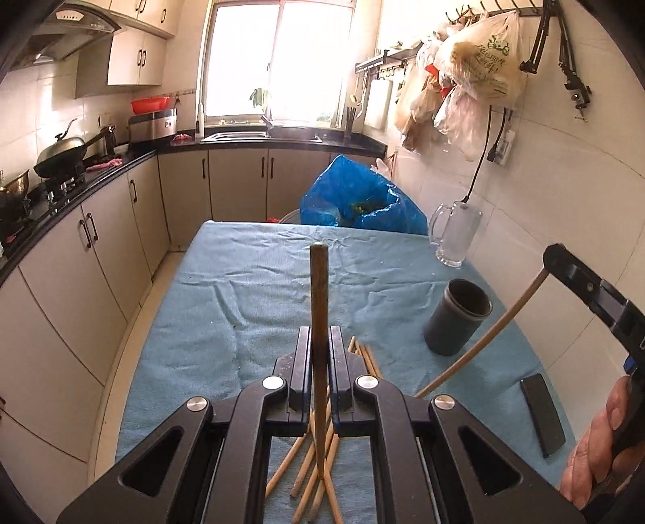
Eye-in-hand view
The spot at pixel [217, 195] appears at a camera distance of 143cm.
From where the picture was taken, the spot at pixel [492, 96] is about 42cm away.
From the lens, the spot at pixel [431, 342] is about 35cm away.
